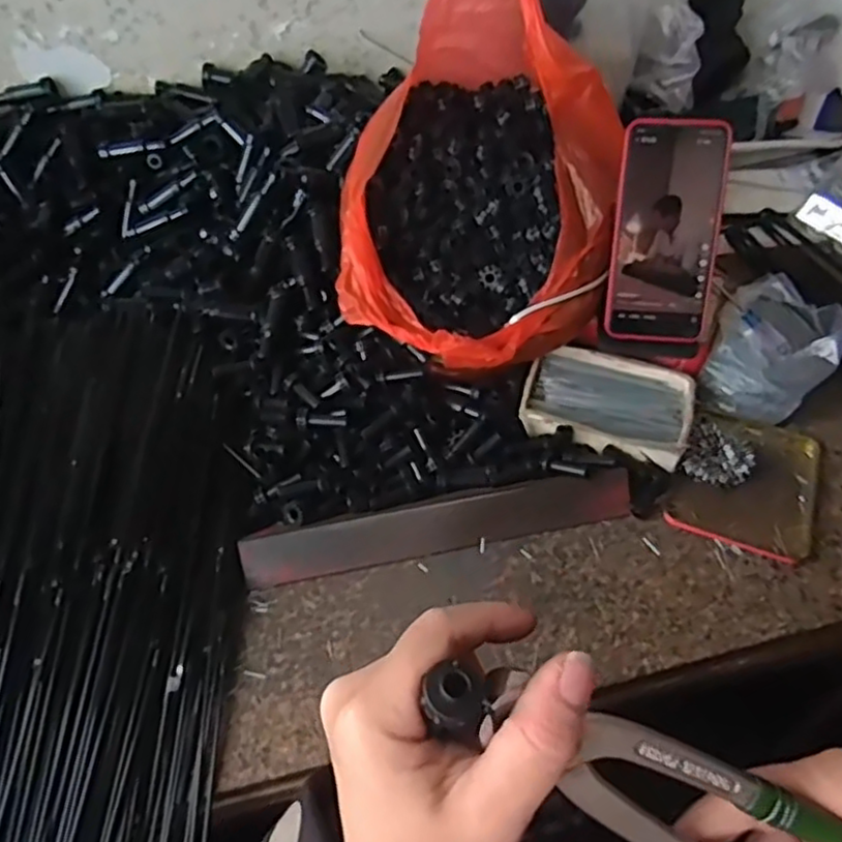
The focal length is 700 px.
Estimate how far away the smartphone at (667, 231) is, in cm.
54.3
